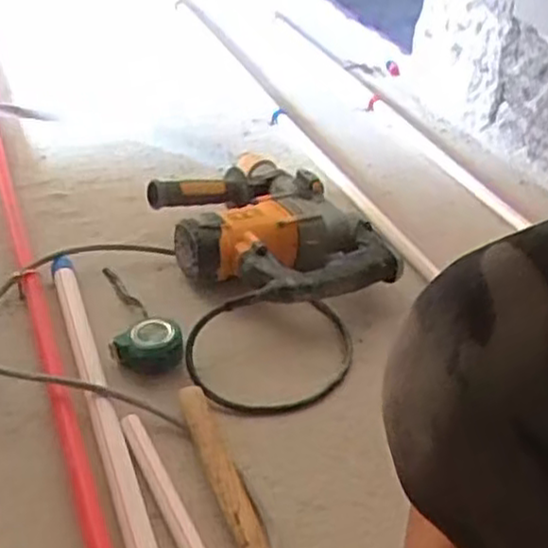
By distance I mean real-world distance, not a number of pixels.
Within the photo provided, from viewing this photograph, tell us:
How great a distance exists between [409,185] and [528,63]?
0.972 feet

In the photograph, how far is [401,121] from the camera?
4.596ft

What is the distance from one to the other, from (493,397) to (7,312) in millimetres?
745

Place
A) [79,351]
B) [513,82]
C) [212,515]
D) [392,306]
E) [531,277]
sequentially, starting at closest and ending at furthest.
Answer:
[531,277], [212,515], [79,351], [392,306], [513,82]

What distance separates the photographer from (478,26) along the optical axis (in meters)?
1.396

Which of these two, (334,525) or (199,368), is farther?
(199,368)

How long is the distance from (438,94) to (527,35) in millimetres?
216

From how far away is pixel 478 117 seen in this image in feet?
4.651

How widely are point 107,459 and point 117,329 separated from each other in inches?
7.25

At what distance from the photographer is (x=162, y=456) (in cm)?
69.2

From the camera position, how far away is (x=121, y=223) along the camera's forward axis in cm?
106.1

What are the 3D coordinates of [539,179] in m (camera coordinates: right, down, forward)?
(0.454, -0.160, 1.288)

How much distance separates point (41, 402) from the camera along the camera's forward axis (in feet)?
2.446

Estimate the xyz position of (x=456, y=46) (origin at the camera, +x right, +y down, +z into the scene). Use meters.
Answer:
(0.352, -0.436, 1.463)

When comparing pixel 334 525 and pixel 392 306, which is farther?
pixel 392 306

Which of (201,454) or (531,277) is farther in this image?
(201,454)

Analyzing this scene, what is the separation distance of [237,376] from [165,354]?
95mm

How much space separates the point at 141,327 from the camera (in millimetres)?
788

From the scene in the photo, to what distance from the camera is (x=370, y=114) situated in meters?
1.422

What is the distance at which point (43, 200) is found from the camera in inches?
42.35

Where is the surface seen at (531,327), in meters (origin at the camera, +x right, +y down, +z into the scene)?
(0.071, 0.015, 0.205)

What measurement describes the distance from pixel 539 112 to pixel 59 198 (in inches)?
31.60

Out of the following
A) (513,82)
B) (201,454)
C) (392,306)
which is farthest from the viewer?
(513,82)
